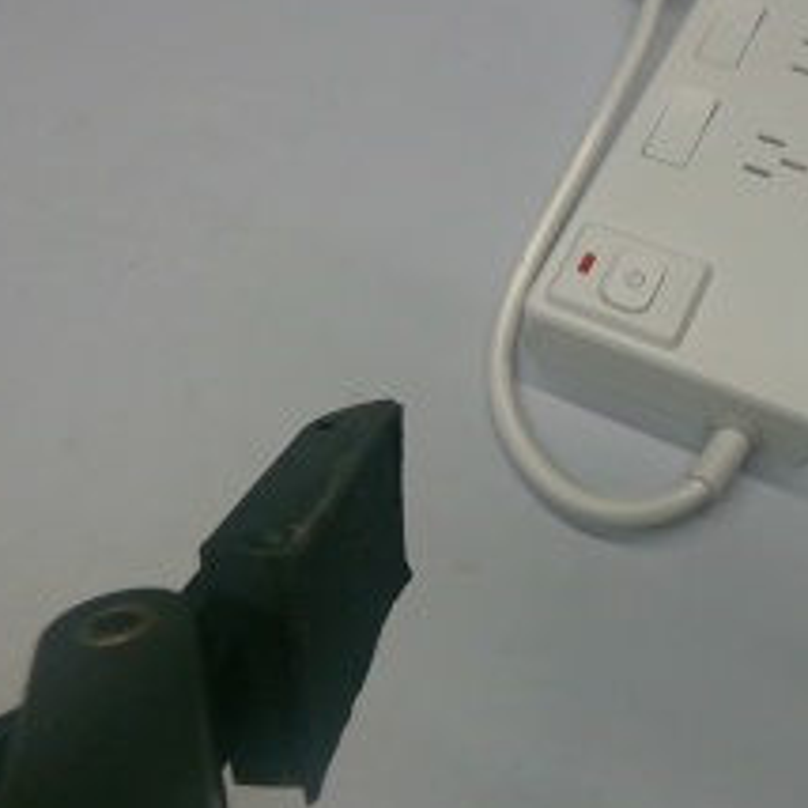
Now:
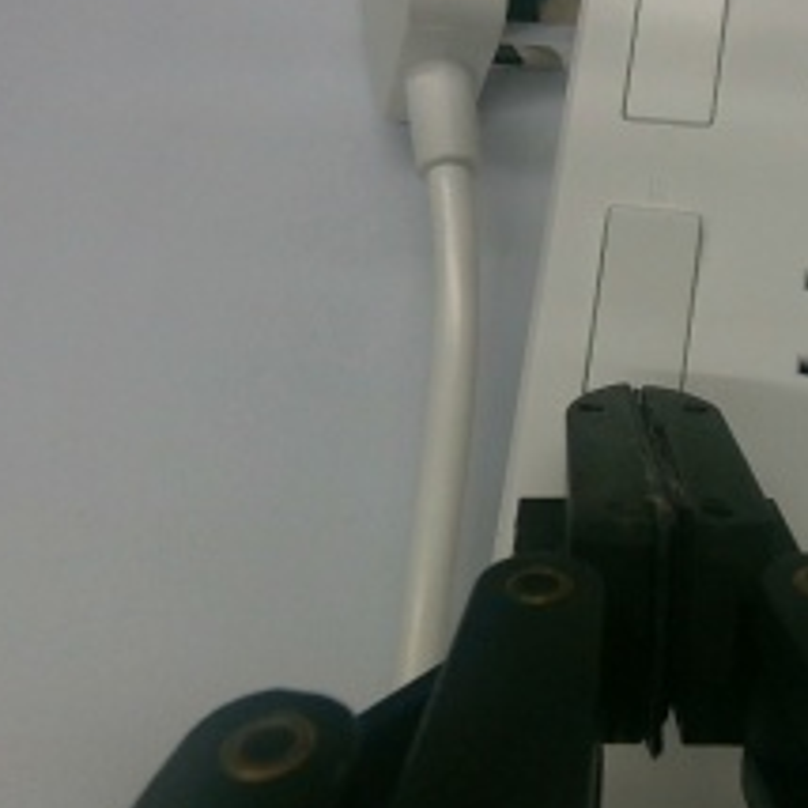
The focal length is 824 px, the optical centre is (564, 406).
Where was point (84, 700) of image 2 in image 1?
[403, 160]
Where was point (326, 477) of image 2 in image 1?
[550, 104]
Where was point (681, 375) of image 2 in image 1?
[739, 58]
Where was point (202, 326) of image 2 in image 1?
[506, 36]
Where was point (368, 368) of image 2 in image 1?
[583, 69]
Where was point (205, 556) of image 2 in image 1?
[480, 120]
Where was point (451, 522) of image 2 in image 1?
[616, 105]
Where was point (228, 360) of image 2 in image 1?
[515, 51]
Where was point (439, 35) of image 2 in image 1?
out of view
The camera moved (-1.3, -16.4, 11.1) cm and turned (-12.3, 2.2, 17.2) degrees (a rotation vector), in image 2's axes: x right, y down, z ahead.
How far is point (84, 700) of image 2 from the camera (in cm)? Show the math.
In image 1: (403, 160)
Lens distortion: small
With the camera's turn undone = (403, 160) rotated by (12.3, -2.2, -17.2) degrees = (254, 22)
Disparity in y = 22 − 700 = -678 px
Pixels from centre = 22 − 406 = -384 px
Depth = (focal length × move down − pixels from centre × move ahead) ÷ disparity = (824 × (-16.4) − (-384) × 11.1) ÷ (-678) = (-13513.6 − (-4262.4)) ÷ (-678) = -9251.2 ÷ (-678) = 13.6 cm
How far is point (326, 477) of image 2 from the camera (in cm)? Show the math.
In image 1: (550, 104)
Lens distortion: small
With the camera's turn undone = (550, 104) rotated by (12.3, -2.2, -17.2) degrees = (388, -91)
Disparity in y = -91 − 477 = -568 px
Pixels from centre = -91 − 406 = -497 px
Depth = (focal length × move down − pixels from centre × move ahead) ÷ disparity = (824 × (-16.4) − (-497) × 11.1) ÷ (-568) = (-13513.6 − (-5516.7)) ÷ (-568) = -7996.9 ÷ (-568) = 14.1 cm
